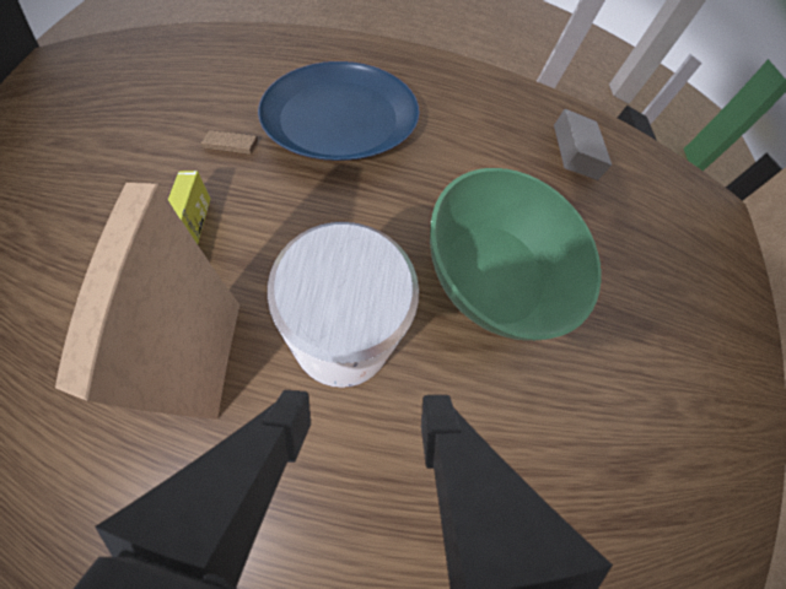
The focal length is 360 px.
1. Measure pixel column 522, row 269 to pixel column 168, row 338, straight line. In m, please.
0.279
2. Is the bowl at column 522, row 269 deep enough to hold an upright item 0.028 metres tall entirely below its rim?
Yes.
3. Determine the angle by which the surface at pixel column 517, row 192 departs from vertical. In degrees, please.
20
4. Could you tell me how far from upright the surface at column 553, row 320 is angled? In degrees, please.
26
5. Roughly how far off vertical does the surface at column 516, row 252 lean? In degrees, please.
90
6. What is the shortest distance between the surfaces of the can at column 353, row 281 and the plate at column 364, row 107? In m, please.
0.121
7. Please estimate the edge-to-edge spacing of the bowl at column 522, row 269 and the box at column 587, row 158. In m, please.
0.123
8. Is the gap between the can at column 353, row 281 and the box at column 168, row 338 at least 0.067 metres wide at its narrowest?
No.
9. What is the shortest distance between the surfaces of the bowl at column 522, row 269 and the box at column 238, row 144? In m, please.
0.197
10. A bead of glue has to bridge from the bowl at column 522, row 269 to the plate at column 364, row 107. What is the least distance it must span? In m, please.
0.083
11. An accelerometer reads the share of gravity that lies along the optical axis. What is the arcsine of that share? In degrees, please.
67
